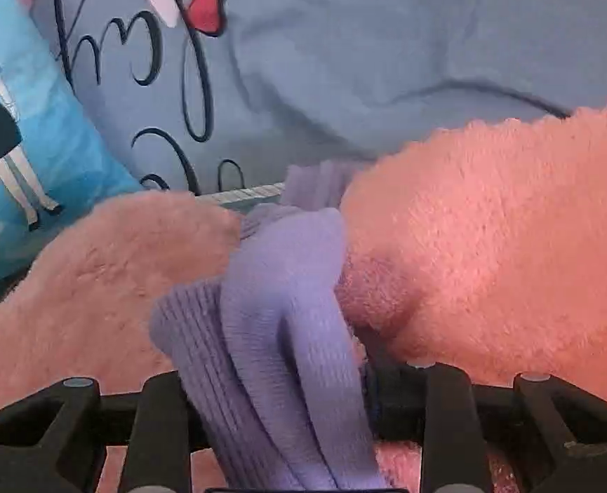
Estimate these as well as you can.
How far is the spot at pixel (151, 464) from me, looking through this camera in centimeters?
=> about 6.6cm
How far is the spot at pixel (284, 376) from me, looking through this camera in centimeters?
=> about 9.7cm
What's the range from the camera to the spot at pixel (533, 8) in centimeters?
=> about 32.0cm
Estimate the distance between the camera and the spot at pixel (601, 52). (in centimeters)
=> about 31.6cm
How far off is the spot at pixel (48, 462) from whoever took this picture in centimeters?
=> about 6.2cm
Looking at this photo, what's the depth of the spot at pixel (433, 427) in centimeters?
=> about 7.6cm
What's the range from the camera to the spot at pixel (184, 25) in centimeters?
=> about 39.0cm
